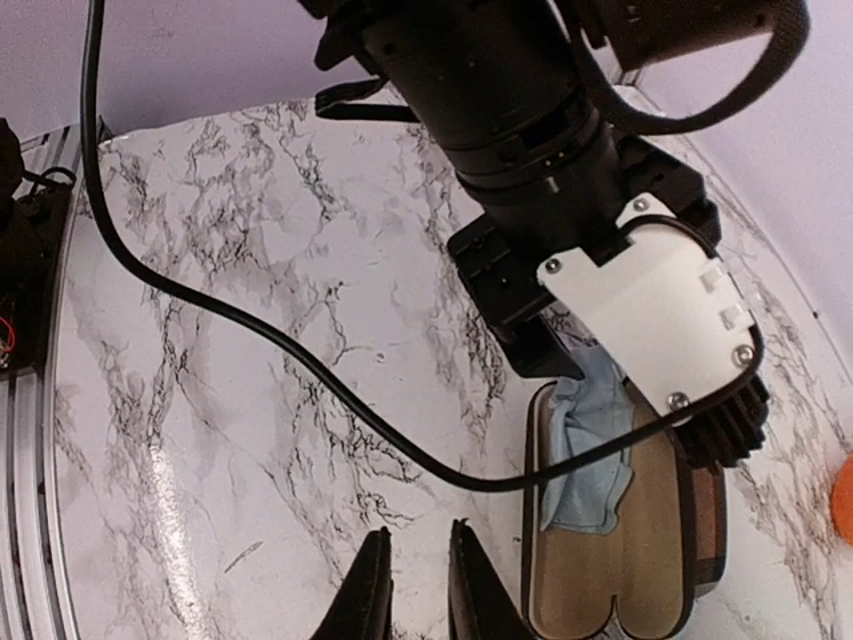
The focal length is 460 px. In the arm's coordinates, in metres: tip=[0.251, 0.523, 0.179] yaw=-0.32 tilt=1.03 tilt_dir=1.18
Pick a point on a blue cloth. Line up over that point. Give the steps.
Blue cloth: pixel (593, 407)
Where the gripper would land: (384, 568)
Error right in the picture ≈ 0.130 m
Error up in the picture ≈ 0.093 m
Picture right, in the arm's axes = (cos(yaw), sin(yaw)) = (cos(-0.32), sin(-0.32)) = (0.949, -0.315)
Picture up, in the arm's axes = (-sin(yaw), cos(yaw)) = (0.315, 0.949)
Move = error right * picture right + error up * picture up = 0.130 * (0.949, -0.315) + 0.093 * (0.315, 0.949) = (0.153, 0.047) m
Goal = tip + move = (0.251, 0.523) + (0.153, 0.047) = (0.404, 0.570) m
Distance to move = sqrt(0.153^2 + 0.047^2) = 0.160 m
Lined up to begin with (within 0.02 m)? 0.160 >= 0.02, so no
